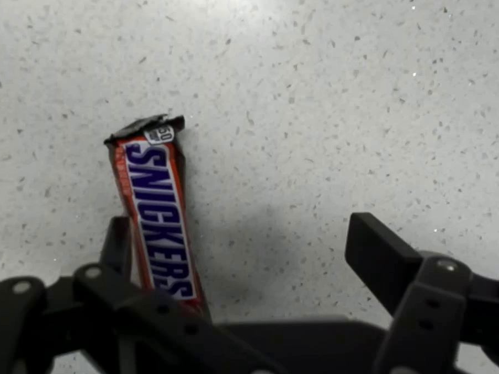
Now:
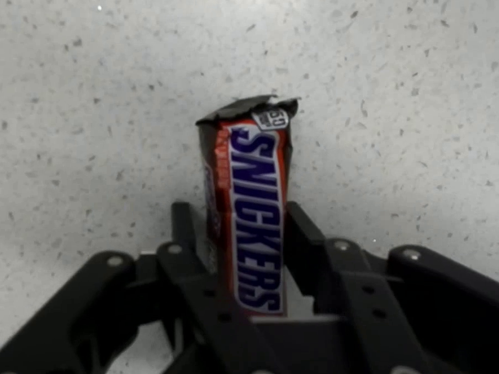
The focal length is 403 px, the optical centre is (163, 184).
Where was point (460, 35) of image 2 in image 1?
[321, 50]
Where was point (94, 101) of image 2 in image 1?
[18, 132]
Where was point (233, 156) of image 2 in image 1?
[130, 168]
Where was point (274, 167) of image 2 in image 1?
[168, 174]
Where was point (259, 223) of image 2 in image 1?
[161, 222]
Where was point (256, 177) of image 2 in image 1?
[153, 183]
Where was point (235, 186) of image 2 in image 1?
[136, 192]
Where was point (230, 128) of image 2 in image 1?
[124, 145]
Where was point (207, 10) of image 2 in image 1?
[103, 50]
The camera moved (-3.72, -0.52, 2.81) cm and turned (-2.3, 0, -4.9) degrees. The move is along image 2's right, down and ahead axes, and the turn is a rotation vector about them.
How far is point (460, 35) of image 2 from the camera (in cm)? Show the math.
Same point in image 1: (321, 50)
Lens distortion: small
Corrected for the turn = (321, 50) rotated by (2.3, 0, 4.9) degrees = (335, 46)
Disparity in x = 335 − 460 = -125 px
Pixels from centre = 335 − 163 = 172 px
Depth = (focal length × move right − pixels from centre × move ahead) / disparity = (403 × (-3.72) − 172 × 2.81) / (-125) = (-1499.16 − 483.32) / (-125) = -1982.48 / (-125) = 15.9 cm
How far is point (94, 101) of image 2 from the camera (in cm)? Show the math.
Same point in image 1: (18, 132)
Lens distortion: small
Corrected for the turn = (18, 132) rotated by (2.3, 0, 4.9) degrees = (23, 103)
Disparity in x = 23 − 94 = -71 px
Pixels from centre = 23 − 163 = -140 px
Depth = (focal length × move right − pixels from centre × move ahead) / disparity = (403 × (-3.72) − (-140) × 2.81) / (-71) = (-1499.16 − (-393.4)) / (-71) = -1105.76 / (-71) = 15.6 cm
